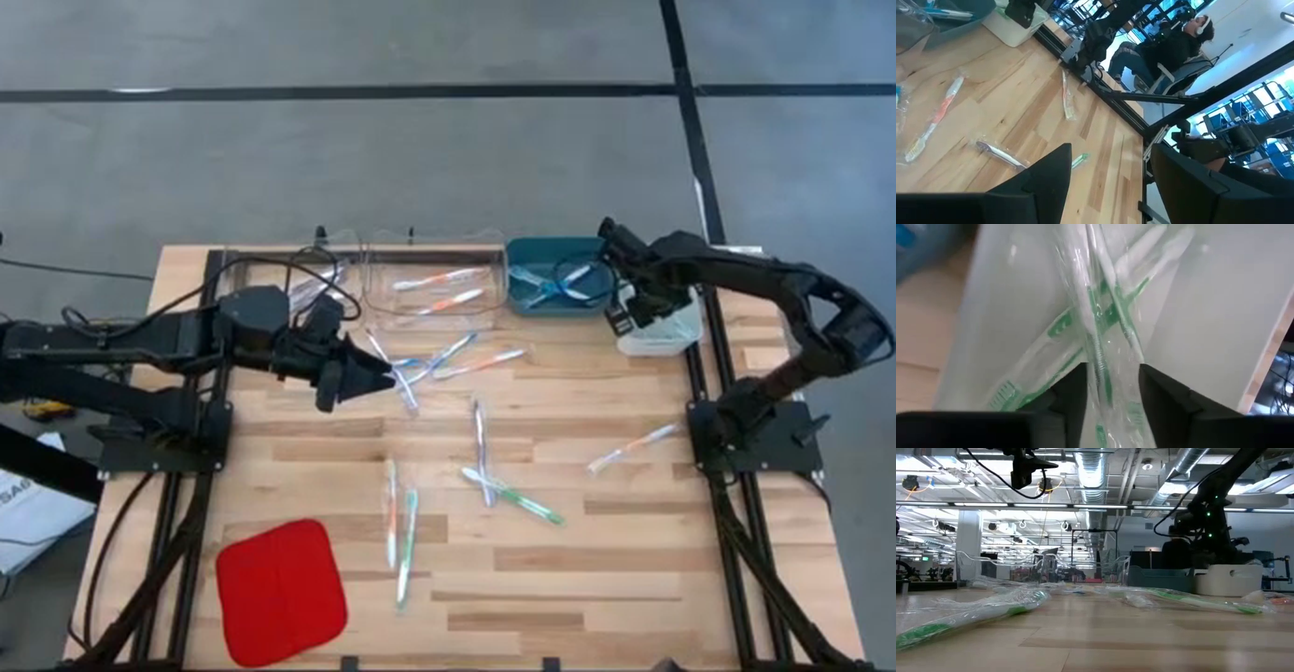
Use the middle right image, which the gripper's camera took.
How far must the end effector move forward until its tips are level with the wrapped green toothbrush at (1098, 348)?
The wrapped green toothbrush at (1098, 348) is 26 millimetres ahead.
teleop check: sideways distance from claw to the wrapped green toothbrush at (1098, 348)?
Probably 8 millimetres to the left.
